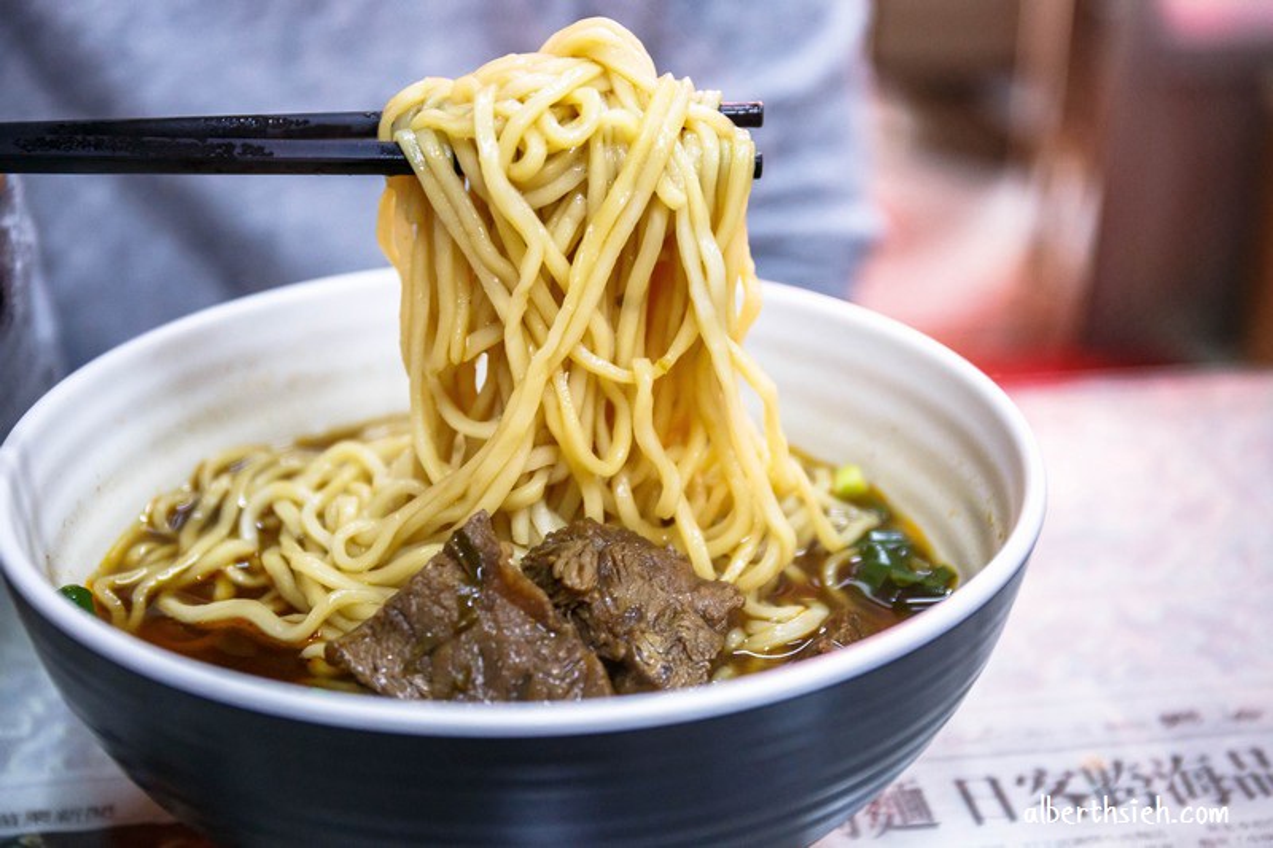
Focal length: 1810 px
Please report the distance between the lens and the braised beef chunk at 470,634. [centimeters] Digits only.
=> 33.3
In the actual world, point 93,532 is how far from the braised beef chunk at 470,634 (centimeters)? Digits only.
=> 10.2
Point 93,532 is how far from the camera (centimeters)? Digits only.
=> 38.6
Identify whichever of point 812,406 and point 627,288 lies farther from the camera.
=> point 812,406
